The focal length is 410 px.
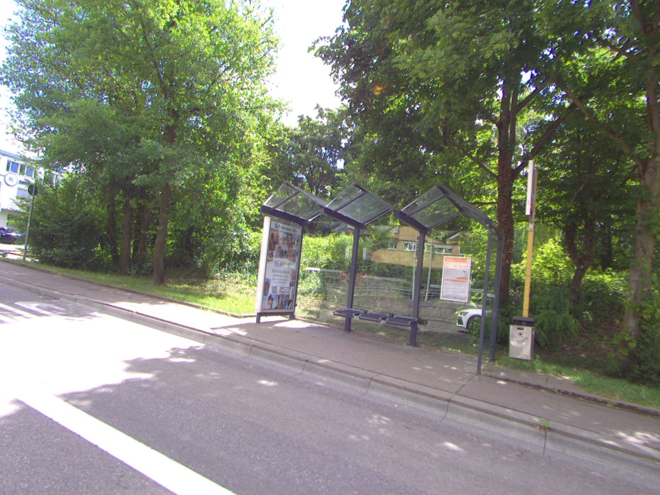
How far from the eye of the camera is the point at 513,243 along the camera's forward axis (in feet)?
37.1

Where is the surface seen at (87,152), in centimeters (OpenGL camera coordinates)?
(-625, 234, -1041)

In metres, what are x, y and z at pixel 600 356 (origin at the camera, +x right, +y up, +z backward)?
(6.16, -2.39, -9.34)

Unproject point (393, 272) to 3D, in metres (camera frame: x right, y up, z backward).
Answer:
(2.21, -0.85, -14.32)

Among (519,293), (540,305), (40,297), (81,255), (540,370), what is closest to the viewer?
(540,370)

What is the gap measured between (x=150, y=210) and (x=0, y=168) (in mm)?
46138

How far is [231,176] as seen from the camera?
13.9 meters

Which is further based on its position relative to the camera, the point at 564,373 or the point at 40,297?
the point at 40,297

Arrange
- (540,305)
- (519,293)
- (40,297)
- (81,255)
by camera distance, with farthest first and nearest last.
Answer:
(81,255) > (519,293) > (540,305) > (40,297)

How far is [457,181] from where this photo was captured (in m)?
12.1

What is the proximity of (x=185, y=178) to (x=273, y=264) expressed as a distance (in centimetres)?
360

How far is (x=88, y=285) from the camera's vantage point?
36.9 feet

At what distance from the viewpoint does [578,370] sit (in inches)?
320

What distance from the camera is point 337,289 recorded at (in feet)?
46.1

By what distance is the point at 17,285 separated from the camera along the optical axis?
32.8ft

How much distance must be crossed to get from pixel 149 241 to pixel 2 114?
287 inches

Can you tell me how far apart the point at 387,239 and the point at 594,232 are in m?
7.34

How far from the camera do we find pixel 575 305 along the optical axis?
11.5 m

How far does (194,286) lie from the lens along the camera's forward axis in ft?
51.9

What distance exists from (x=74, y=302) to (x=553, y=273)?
1413cm

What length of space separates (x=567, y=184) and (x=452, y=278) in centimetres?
374

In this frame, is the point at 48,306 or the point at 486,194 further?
the point at 486,194

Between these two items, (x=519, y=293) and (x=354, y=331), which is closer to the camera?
(x=354, y=331)
